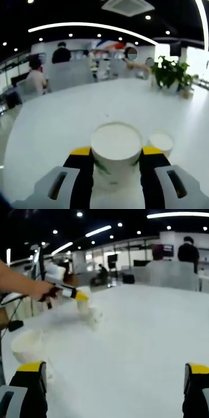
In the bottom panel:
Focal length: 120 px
point (40, 258) depth from viewpoint: 0.609 meters
camera depth of point (195, 233): 2.810 meters
farther of point (80, 377) and point (106, 243): point (106, 243)
point-to-point distance point (96, 361)–point (80, 377): 0.058 meters
point (169, 287) depth (from camera): 0.972 meters
point (96, 361) or point (55, 325) farther away: point (55, 325)
measured distance point (55, 325) to point (106, 243): 5.944 meters
point-to-point distance point (169, 287)–point (195, 233): 4.490 meters
